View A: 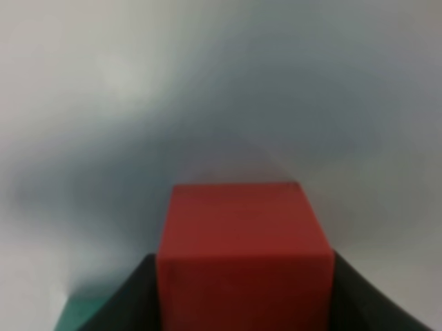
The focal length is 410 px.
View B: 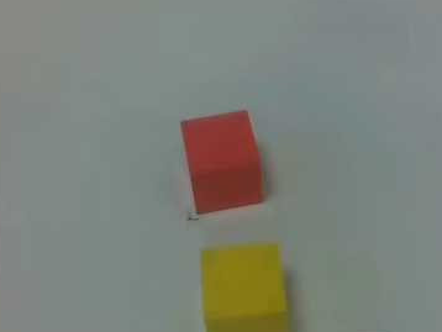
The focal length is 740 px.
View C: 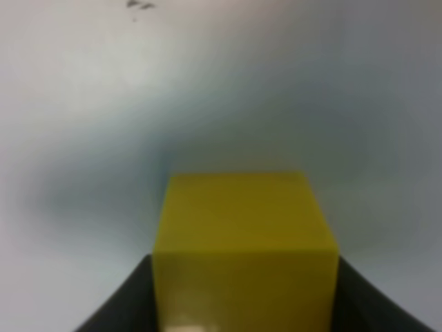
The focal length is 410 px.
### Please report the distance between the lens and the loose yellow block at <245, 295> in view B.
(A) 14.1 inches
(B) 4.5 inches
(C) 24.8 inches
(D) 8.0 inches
A

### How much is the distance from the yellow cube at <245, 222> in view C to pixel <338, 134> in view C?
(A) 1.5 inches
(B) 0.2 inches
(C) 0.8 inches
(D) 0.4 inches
A

